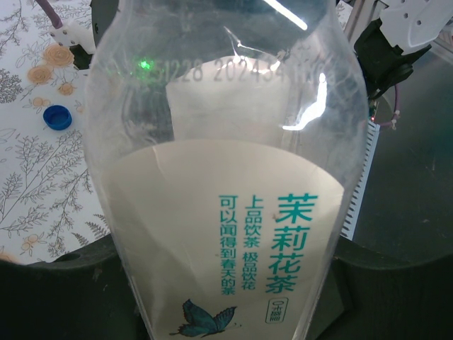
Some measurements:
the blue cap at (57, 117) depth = 356 mm.
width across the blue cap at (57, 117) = 33 mm.
